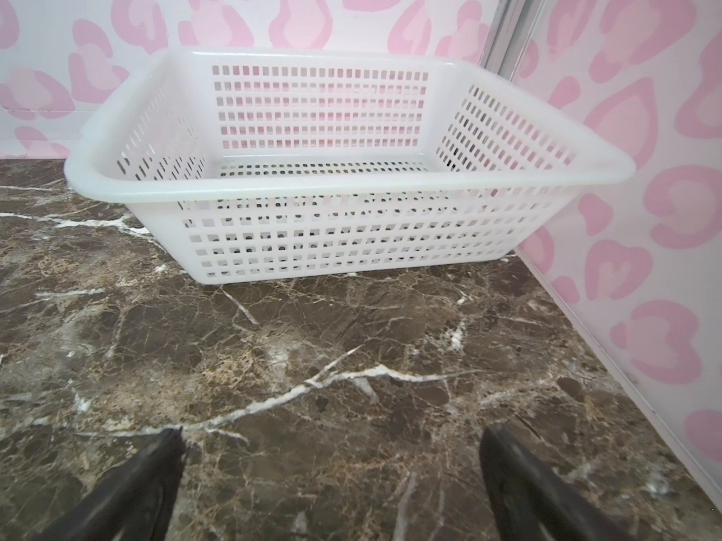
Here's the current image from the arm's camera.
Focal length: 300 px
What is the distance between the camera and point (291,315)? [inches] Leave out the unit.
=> 8.9
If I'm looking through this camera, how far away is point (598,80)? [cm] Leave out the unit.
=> 31.3
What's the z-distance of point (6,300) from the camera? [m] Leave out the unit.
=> 0.194
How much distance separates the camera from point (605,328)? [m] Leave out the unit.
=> 0.317
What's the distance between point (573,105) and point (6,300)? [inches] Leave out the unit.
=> 20.7
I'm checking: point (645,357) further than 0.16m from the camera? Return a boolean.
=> true
